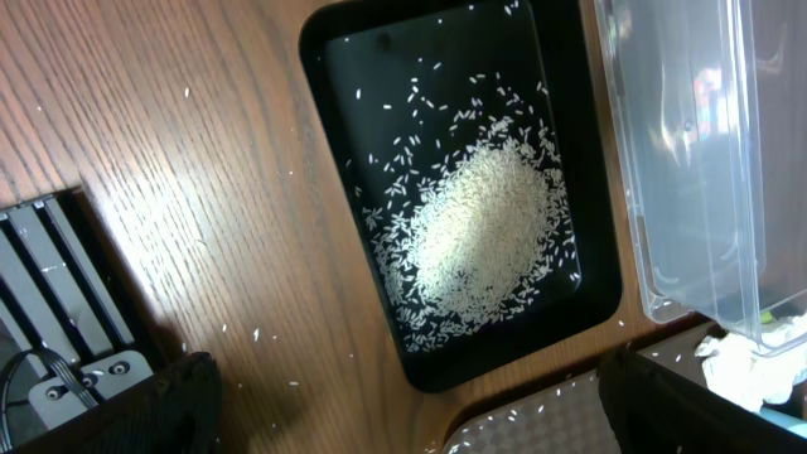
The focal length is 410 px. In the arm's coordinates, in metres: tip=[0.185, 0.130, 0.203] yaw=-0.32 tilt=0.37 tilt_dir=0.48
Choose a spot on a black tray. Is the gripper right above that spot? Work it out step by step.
Black tray: pixel (368, 39)
Where the gripper would land: (329, 218)
Error right in the picture: about 0.029 m
Error up in the picture: about 0.123 m
Picture right, in the arm's axes = (cos(yaw), sin(yaw)) = (cos(-0.32), sin(-0.32)) = (0.949, -0.315)
Picture up, in the arm's axes = (-sin(yaw), cos(yaw)) = (0.315, 0.949)
Move = error right * picture right + error up * picture up = 0.029 * (0.949, -0.315) + 0.123 * (0.315, 0.949) = (0.066, 0.108) m
Goal = tip + move = (0.185, 0.130) + (0.066, 0.108) = (0.251, 0.238) m
Distance to move = sqrt(0.066^2 + 0.108^2) = 0.127 m
Lined up (within 0.02 m)? 0.127 >= 0.02, so no
